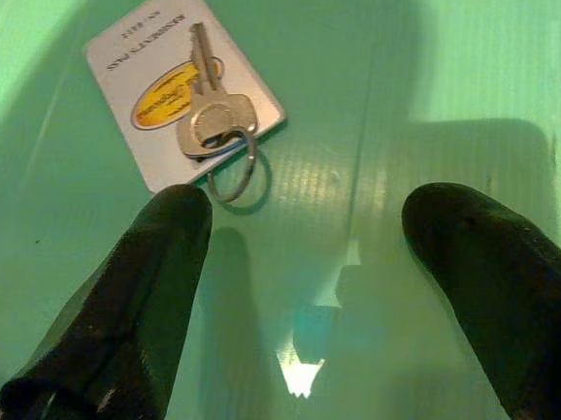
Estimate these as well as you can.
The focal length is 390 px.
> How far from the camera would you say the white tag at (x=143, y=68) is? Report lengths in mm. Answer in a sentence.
The white tag at (x=143, y=68) has a depth from the camera of 142 millimeters.
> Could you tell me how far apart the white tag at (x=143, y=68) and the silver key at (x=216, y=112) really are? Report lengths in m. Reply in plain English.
Straight-line distance, the white tag at (x=143, y=68) to the silver key at (x=216, y=112): 0.039 meters.
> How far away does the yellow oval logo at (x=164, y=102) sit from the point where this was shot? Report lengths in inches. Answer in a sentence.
The depth of the yellow oval logo at (x=164, y=102) is 5.3 inches.
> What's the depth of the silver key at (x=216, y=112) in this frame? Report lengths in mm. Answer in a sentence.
The depth of the silver key at (x=216, y=112) is 125 millimeters.
